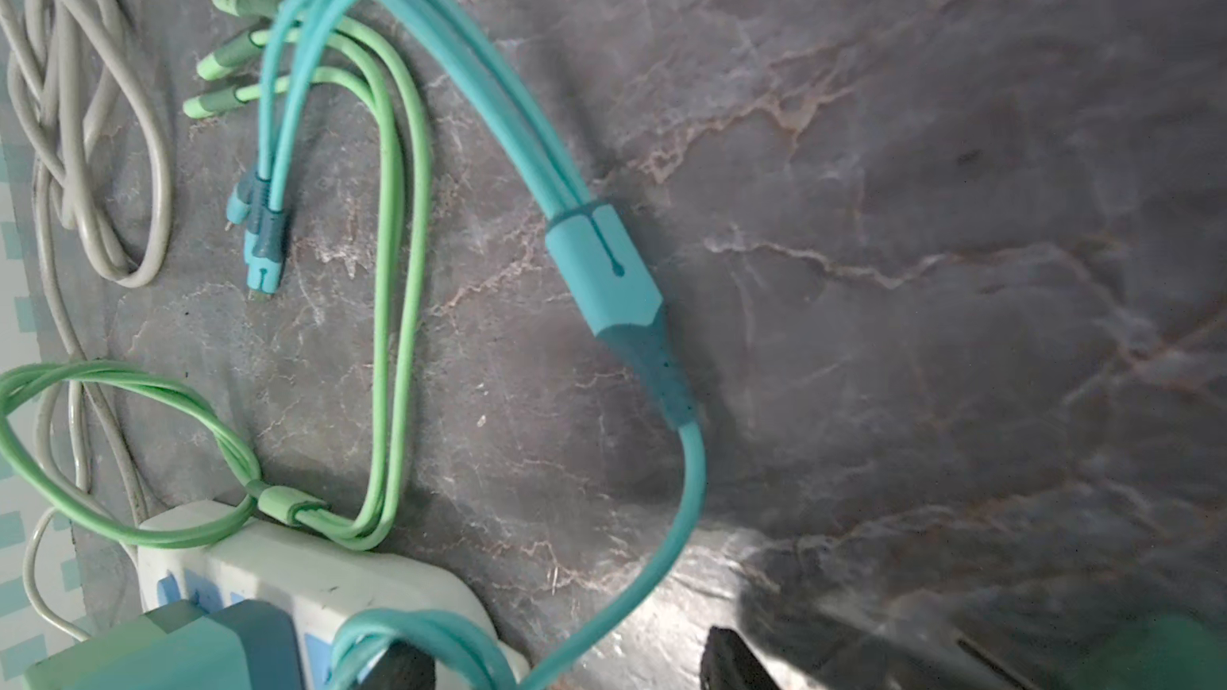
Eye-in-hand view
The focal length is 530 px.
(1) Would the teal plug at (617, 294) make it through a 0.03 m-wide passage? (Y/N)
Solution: Y
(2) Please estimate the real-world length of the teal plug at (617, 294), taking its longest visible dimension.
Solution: ~0.042 m
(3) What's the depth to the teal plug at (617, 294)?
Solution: ~0.096 m
